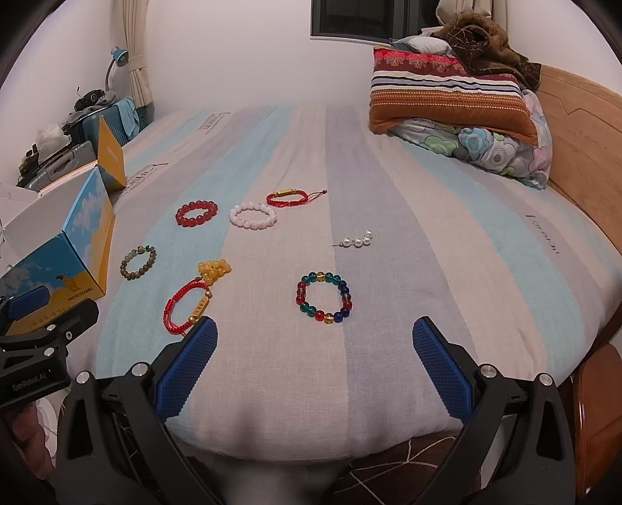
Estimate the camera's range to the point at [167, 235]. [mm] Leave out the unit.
321
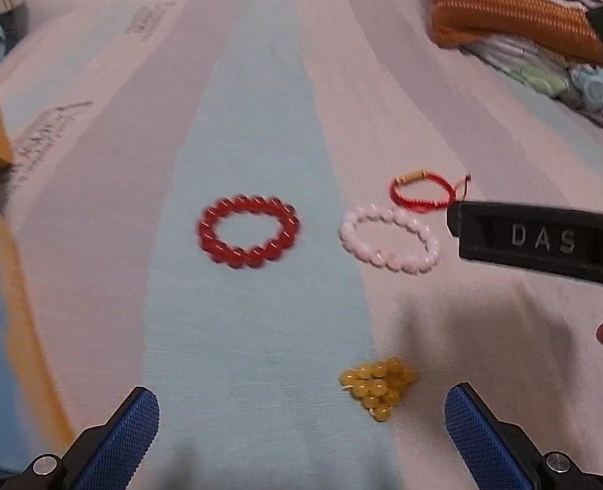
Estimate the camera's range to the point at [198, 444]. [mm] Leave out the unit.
166
